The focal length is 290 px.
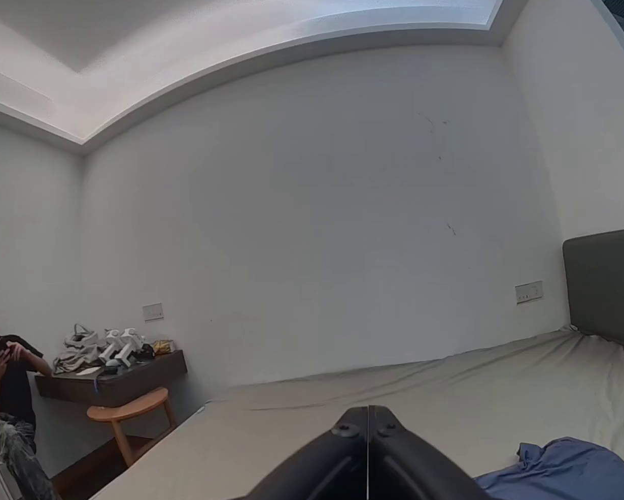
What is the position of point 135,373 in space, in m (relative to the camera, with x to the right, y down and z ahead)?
(-0.915, 0.570, 1.203)

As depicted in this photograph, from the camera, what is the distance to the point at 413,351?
52.38 inches

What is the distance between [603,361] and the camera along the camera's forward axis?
0.64 metres

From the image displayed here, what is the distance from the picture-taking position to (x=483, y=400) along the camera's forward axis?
2.492 feet

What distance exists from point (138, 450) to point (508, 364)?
5.772 ft

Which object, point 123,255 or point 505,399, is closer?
point 505,399

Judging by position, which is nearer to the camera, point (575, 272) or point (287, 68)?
point (575, 272)

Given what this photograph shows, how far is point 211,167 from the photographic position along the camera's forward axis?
1.66m

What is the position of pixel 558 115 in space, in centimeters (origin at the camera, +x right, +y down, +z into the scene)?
(125.1, -78.3, 104.7)

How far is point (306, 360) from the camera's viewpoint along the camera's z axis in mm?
1440

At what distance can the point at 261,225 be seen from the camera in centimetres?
155.4

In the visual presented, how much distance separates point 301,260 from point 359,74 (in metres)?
1.15

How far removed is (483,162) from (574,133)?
53.8 centimetres

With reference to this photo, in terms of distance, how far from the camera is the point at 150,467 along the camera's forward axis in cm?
70.3

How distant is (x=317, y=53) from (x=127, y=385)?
2092 mm

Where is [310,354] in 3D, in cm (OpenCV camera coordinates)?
(-1.8, 54.0, 143.9)

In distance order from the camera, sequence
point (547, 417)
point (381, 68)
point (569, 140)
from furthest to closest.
point (381, 68) → point (569, 140) → point (547, 417)

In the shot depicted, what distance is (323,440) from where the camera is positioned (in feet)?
0.25

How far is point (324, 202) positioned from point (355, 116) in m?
0.53

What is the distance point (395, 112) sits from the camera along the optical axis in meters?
1.47

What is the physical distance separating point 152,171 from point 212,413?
1533 millimetres

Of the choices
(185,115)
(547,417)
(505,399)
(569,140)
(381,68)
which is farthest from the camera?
(185,115)

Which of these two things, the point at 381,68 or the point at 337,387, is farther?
the point at 381,68
